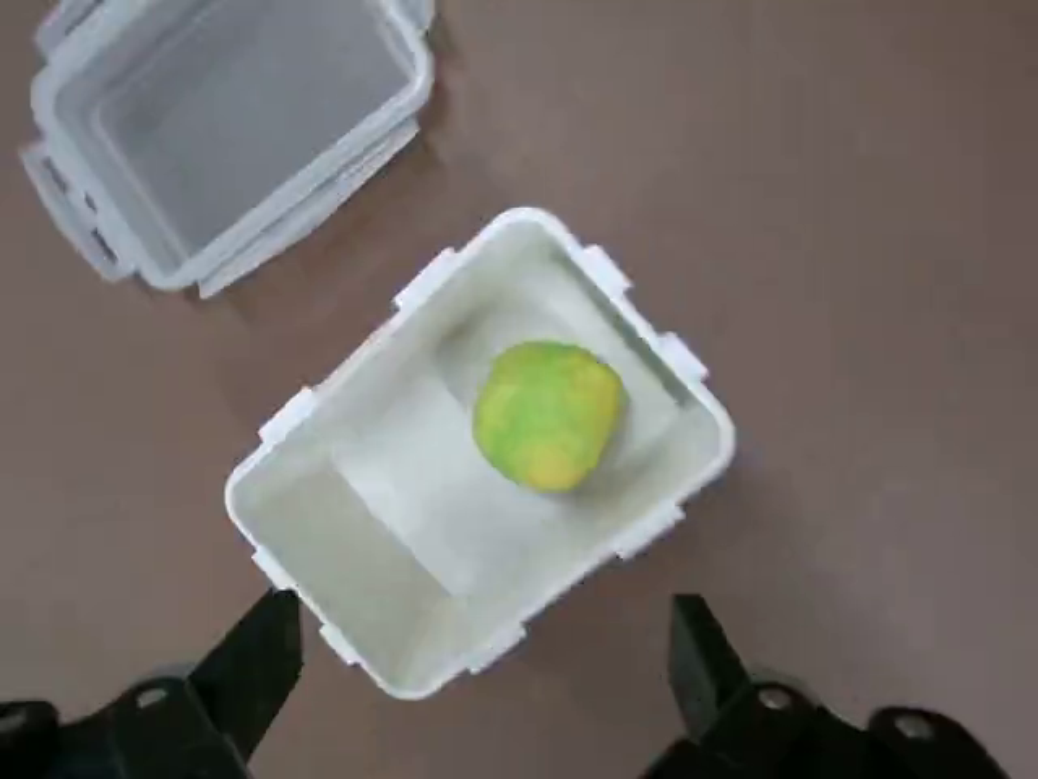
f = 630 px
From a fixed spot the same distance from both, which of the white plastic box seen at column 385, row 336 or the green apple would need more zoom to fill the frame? the green apple
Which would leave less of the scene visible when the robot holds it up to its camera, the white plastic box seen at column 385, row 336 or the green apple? the white plastic box
